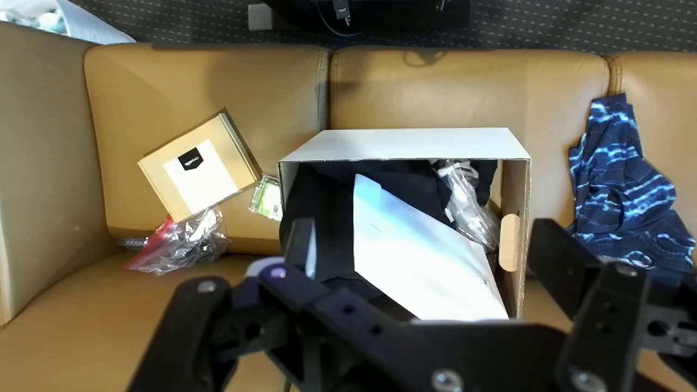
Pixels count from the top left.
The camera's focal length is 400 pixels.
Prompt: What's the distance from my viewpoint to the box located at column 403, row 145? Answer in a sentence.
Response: The box located at column 403, row 145 has a depth from the camera of 27.7in.

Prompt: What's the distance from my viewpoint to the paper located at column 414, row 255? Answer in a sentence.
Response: The paper located at column 414, row 255 has a depth from the camera of 23.7in.

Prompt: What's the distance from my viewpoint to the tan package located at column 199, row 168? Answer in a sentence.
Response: The tan package located at column 199, row 168 has a depth from the camera of 35.2in.

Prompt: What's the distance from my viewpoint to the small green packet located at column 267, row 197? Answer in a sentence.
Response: The small green packet located at column 267, row 197 has a depth from the camera of 36.0in.

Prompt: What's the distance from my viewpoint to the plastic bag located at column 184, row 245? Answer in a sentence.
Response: The plastic bag located at column 184, row 245 has a depth from the camera of 38.2in.

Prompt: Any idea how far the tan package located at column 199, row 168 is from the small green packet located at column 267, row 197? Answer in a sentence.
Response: The actual distance between the tan package located at column 199, row 168 and the small green packet located at column 267, row 197 is close to 6.4in.

